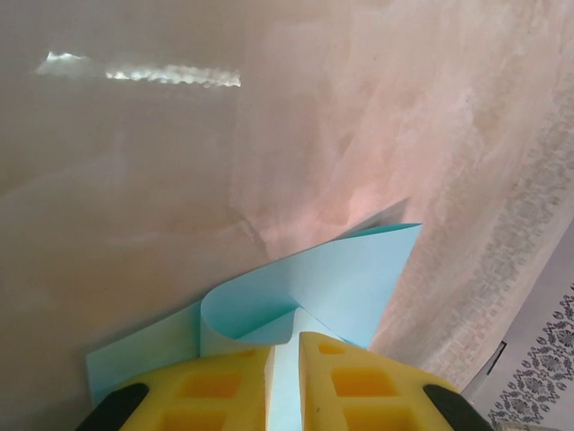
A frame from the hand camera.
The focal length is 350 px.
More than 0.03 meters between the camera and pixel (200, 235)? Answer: Yes
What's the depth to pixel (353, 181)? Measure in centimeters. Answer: 8.6 centimeters
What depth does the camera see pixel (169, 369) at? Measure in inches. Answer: 2.7 inches
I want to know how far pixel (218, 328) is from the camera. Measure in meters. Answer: 0.076 meters
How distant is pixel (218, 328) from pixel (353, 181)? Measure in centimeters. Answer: 4.6 centimeters
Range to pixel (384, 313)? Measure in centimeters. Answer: 14.3 centimeters
